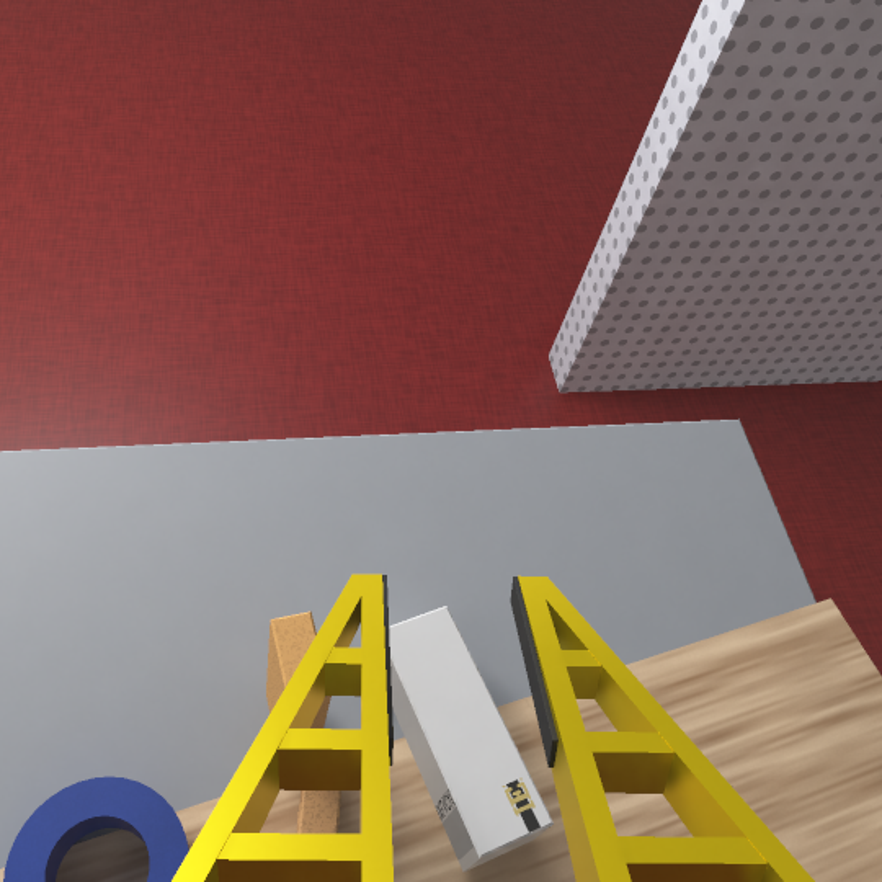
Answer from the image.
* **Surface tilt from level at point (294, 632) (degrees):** 0
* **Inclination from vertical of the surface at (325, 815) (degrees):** 90
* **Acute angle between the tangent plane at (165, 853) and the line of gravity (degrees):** 90
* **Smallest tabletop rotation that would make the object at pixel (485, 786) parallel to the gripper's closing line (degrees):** 67
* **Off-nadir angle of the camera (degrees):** 36
